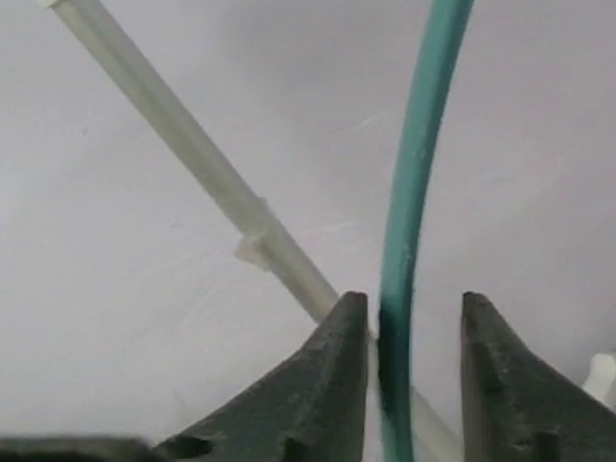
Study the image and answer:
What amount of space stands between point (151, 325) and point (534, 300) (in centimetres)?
33.4

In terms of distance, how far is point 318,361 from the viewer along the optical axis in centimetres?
10.4

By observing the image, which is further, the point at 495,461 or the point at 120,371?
the point at 120,371

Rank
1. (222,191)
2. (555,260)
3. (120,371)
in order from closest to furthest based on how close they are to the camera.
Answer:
(222,191)
(555,260)
(120,371)

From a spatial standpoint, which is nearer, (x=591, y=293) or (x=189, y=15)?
(x=189, y=15)

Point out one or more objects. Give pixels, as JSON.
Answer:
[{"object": "teal hanger", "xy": [428, 106]}]

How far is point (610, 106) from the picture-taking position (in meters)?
0.551

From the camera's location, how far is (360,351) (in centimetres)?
12.1

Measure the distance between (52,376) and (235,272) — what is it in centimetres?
18.6

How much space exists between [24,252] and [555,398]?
1.895ft

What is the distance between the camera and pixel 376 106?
0.556m

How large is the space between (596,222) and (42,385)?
501 mm

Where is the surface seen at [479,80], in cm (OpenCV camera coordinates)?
(13.5, -11.9, 54.7)

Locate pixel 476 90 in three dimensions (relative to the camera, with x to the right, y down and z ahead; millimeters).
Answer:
(133, -111, 550)

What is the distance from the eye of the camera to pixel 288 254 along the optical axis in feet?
1.401

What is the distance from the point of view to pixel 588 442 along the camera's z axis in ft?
0.233

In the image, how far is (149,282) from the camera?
61.9 centimetres

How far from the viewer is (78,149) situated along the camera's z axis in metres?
0.572
